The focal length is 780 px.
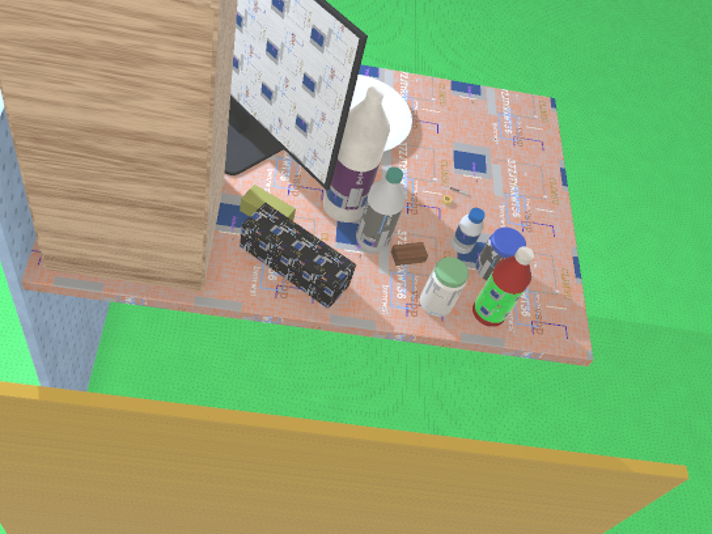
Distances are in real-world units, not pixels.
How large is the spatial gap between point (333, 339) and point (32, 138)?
4.471ft

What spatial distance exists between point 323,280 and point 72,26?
2.040 ft

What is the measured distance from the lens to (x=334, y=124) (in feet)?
4.500

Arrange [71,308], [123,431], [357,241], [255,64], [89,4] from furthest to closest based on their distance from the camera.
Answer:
[71,308], [357,241], [255,64], [123,431], [89,4]

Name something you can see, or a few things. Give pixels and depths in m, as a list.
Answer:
- bottle (381,211): 1.452 m
- monitor (289,73): 1.392 m
- block (409,253): 1.539 m
- box (296,254): 1.423 m

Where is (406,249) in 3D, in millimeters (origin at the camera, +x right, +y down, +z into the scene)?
(99, -35, 1543)

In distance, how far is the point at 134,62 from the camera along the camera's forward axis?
0.995 meters

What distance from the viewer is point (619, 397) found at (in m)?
2.433

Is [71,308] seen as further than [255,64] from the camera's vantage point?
Yes

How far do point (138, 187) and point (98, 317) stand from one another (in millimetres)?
1049

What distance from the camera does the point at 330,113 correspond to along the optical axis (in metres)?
1.363

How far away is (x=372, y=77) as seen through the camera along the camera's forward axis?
1.844 meters

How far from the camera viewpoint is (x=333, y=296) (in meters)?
1.426

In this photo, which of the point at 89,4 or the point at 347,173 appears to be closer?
the point at 89,4

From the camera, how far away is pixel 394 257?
1544mm

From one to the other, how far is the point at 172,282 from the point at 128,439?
1.147 feet

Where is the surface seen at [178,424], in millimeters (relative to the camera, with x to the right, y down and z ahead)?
(-249, 221, 1086)

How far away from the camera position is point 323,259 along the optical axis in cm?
142.8
